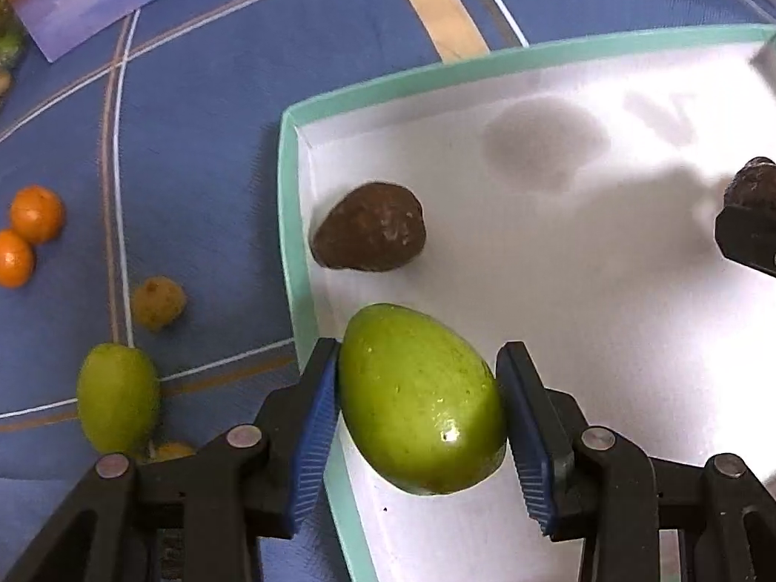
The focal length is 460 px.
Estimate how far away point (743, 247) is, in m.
0.122
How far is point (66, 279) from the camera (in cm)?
20.0
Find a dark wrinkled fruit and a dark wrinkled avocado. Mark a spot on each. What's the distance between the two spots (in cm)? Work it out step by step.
Dark wrinkled fruit: at (763, 185), depth ≈ 11.7 cm
Dark wrinkled avocado: at (372, 228), depth ≈ 16.4 cm
Gap across the image ≈ 13.1 cm
Depth gap = 16.4 - 11.7 = 4.7 cm
Distance = √(gap across the image² + depth gap²) = √(13.1² + 4.7²) = 13.9 cm
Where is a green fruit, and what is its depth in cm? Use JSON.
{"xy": [422, 406], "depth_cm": 9.0}
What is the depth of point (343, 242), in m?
0.167
